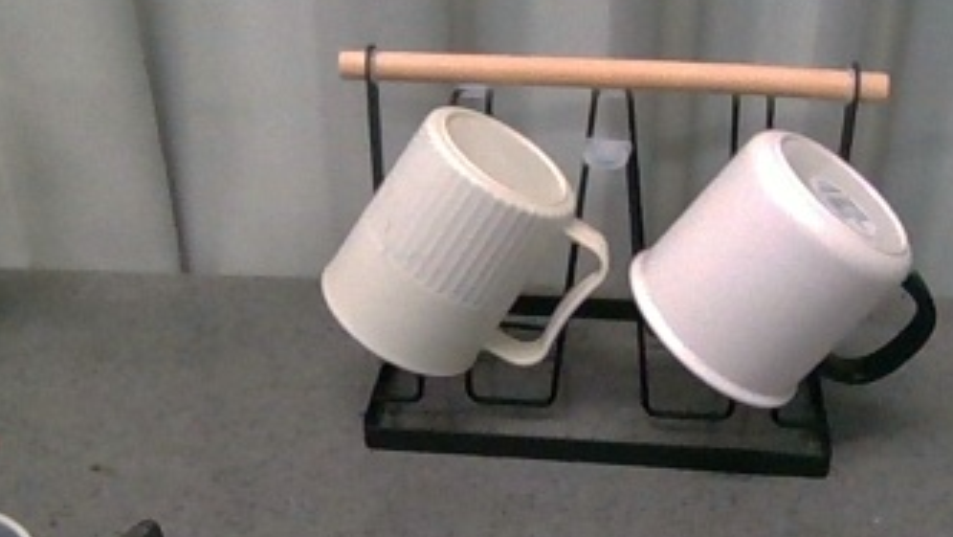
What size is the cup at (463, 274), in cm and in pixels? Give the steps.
Actual span ≈ 11.4 cm
Edge pixels: (403, 365), (545, 153)
Apparent span = √((545 − 403)² + (365 − 153)²) = 255 px
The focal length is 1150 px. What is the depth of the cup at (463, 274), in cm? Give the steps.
Distance = focal length × actual span / apparent span = 1150 × 11.4 / 255 = 51.4 cm
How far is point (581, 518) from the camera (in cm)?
51.7
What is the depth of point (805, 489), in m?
0.54
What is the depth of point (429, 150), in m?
0.48
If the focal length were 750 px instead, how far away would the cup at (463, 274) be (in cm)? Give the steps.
Distance = focal length × actual span / apparent span = 750 × 11.4 / 255 = 33.5 cm
